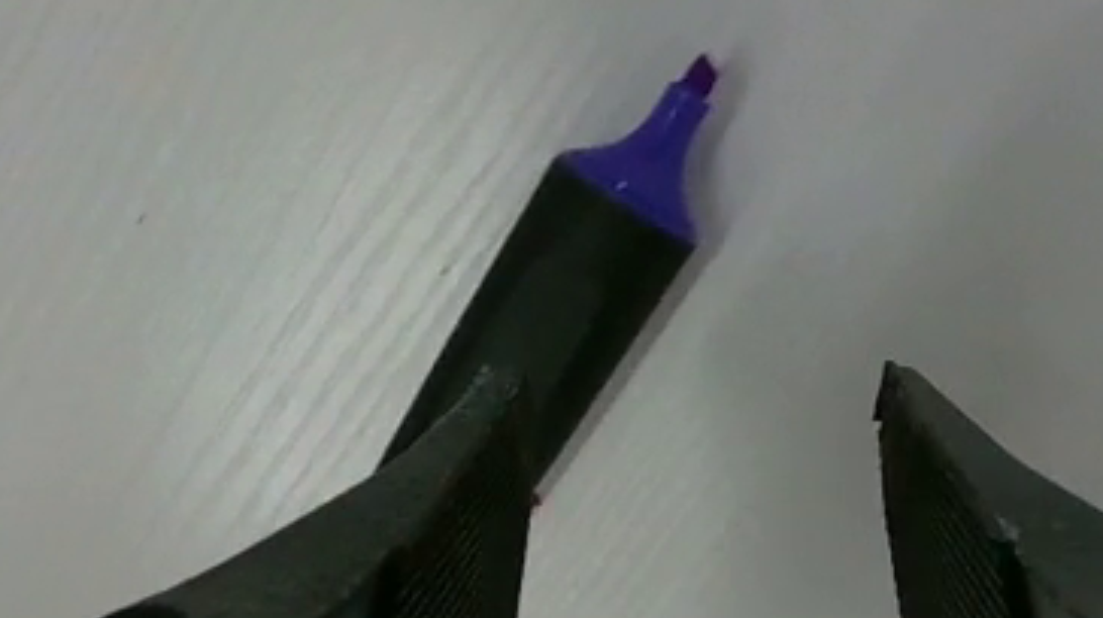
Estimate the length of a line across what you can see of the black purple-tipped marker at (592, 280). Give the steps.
True size ~ 2.7 cm
Opposite edges: (510, 232), (651, 315)
Size in pixels = sqrt((651 - 510)**2 + (315 - 232)**2) = 164 px
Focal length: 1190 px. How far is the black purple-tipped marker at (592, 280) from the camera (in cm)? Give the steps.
Depth = focal length * true size / size in pixels = 1190 * 2.7 / 164 = 19.6 cm
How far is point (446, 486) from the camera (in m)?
0.103
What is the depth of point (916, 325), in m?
0.201
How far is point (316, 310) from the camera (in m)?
0.211
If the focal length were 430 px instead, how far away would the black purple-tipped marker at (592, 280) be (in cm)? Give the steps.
Depth = focal length * true size / size in pixels = 430 * 2.7 / 164 = 7.1 cm
